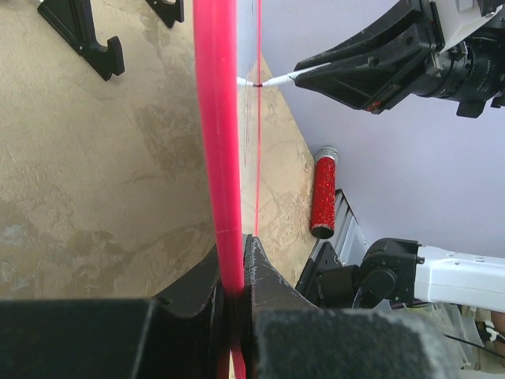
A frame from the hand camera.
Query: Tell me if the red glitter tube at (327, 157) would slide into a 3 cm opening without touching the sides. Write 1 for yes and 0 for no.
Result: 0
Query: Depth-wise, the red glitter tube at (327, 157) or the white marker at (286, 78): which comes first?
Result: the white marker
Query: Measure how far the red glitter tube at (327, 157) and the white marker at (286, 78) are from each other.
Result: 0.344 m
